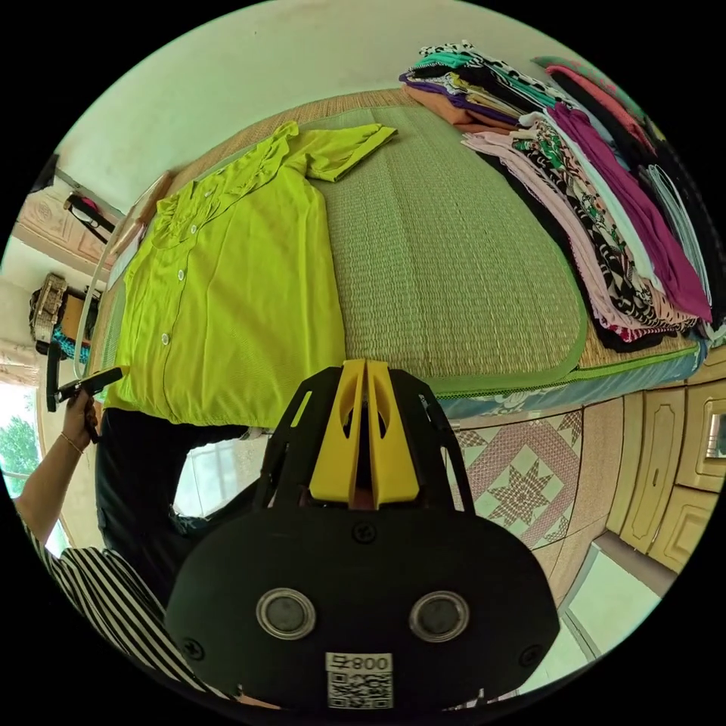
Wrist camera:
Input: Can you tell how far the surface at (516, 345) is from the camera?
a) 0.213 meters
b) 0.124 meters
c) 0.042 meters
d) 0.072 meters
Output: a
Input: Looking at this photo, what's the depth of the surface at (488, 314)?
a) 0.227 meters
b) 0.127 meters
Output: a
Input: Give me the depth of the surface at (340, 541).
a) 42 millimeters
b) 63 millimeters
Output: a
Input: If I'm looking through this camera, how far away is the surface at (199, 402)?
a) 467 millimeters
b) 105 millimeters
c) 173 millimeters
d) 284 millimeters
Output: d
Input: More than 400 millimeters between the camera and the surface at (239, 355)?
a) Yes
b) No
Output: b
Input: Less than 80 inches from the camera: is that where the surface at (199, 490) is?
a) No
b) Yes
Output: b
